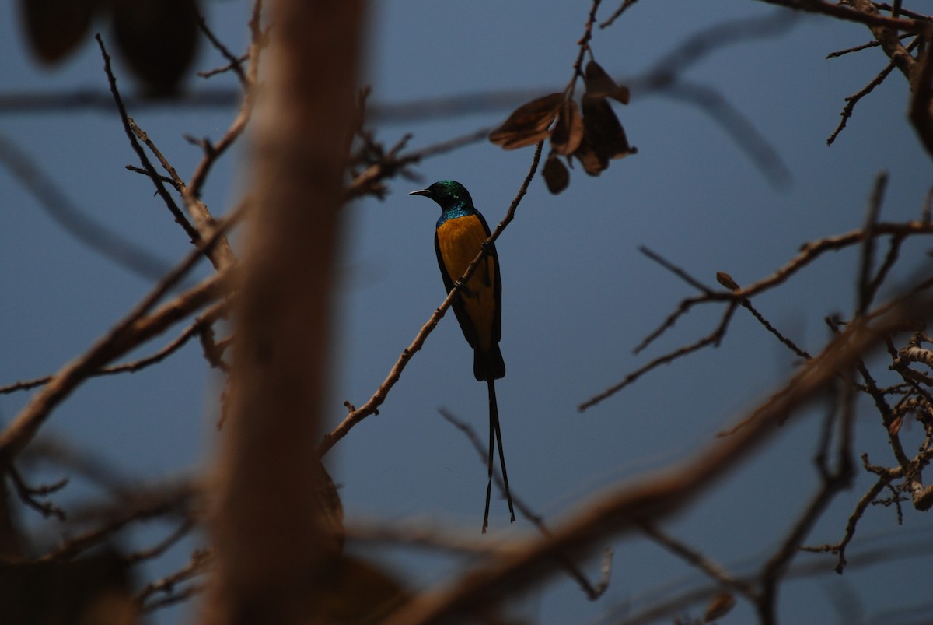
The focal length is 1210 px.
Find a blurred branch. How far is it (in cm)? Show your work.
Position in the image: (537, 518)
Edge pixels: (440, 409), (602, 593)
Span in pixels = √((602 - 440)² + (593 - 409)²) = 245 px
Actual span ≈ 8.7 cm
Distance = focal length · actual span / span in pixels = 1210 · 8.7 / 245 = 43.0 cm
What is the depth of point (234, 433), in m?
0.352
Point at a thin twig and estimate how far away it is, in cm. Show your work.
Position in the image: (141, 152)
Edge pixels: (94, 36), (191, 242)
Span in pixels = √((191 - 94)² + (242 - 36)²) = 228 px
Actual span ≈ 10.2 cm
Distance = focal length · actual span / span in pixels = 1210 · 10.2 / 228 = 54.1 cm
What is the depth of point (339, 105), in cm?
36.0
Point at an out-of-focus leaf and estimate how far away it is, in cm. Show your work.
Position in the image: (356, 592)
Edge pixels: (308, 594), (409, 591)
Span in pixels = √((409 - 308)² + (594 - 591)²) = 101 px
Actual span ≈ 3.4 cm
Distance = focal length · actual span / span in pixels = 1210 · 3.4 / 101 = 40.7 cm
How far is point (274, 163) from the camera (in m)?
0.356
